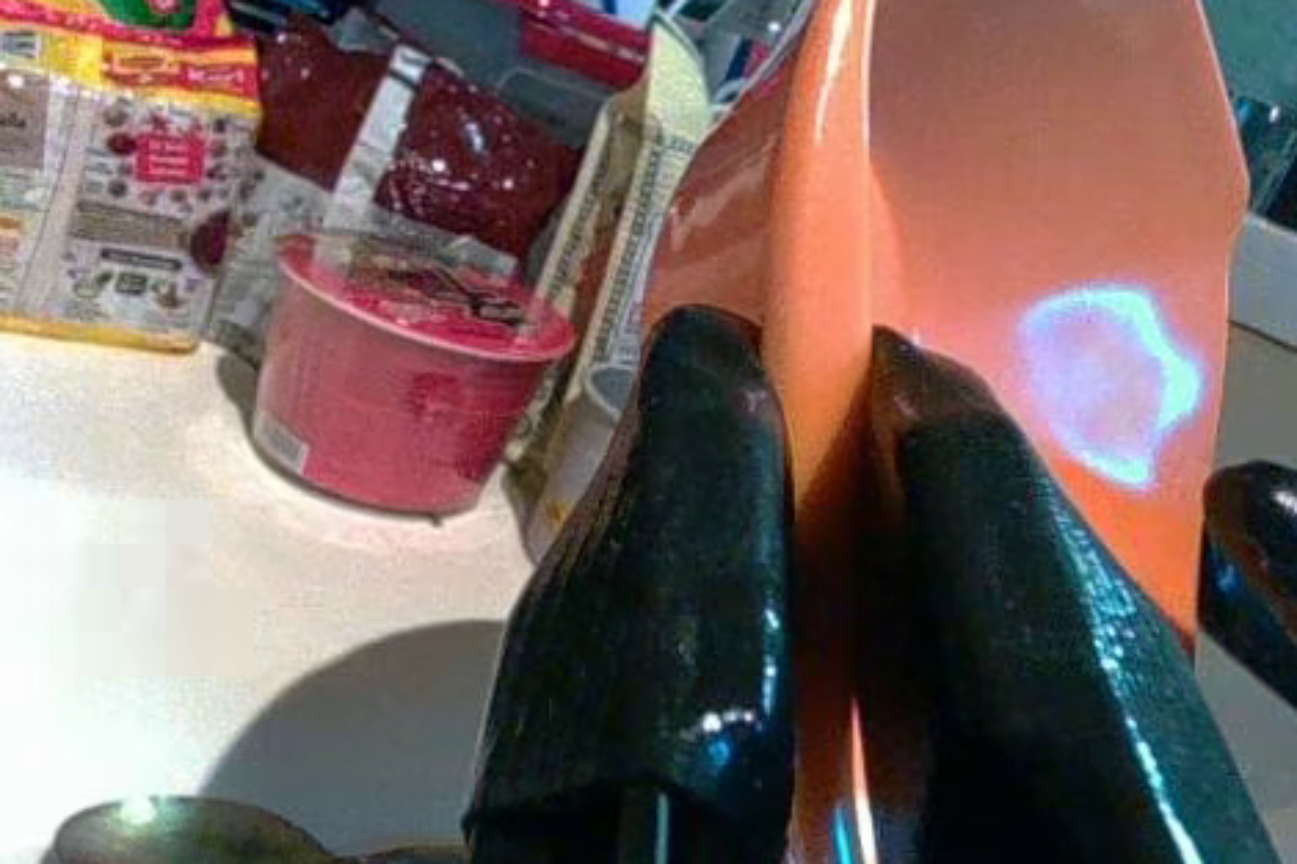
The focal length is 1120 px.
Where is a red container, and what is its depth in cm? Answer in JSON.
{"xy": [404, 362], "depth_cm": 42.9}
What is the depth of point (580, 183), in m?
0.536
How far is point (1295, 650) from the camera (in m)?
0.228
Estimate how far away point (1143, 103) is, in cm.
23.1
